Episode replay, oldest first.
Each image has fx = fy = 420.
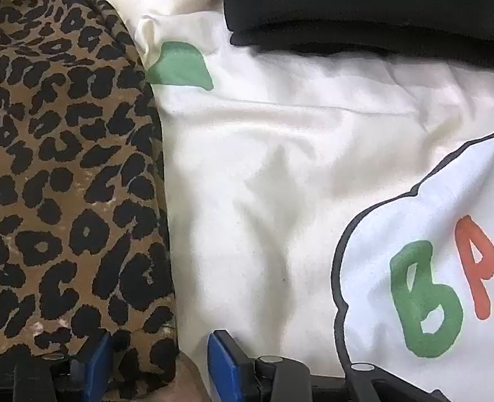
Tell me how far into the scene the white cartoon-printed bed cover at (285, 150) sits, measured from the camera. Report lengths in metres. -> 0.214
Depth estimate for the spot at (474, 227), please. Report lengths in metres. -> 0.180
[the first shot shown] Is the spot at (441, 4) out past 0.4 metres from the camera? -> no
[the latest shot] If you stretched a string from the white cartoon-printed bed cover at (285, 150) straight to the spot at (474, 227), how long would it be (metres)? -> 0.101
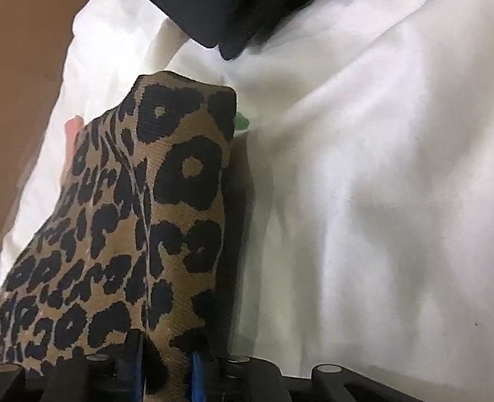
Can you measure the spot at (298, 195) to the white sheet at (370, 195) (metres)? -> 0.029
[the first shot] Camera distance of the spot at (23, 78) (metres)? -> 0.234
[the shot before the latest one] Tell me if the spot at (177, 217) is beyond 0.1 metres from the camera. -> yes
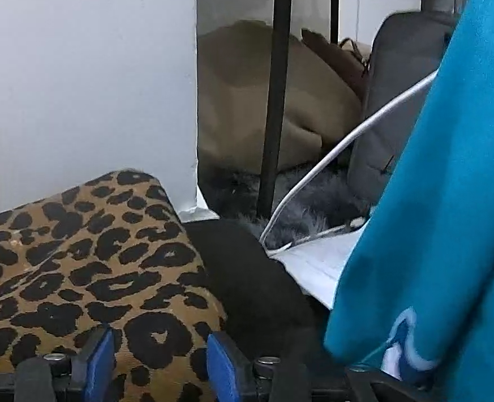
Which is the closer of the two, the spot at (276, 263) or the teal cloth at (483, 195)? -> teal cloth at (483, 195)
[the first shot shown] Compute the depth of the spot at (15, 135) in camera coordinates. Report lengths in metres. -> 0.231
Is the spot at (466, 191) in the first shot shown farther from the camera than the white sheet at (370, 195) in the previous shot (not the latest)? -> yes
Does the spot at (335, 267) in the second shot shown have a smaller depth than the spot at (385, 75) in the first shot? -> yes
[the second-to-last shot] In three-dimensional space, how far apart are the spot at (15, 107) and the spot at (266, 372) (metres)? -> 0.503
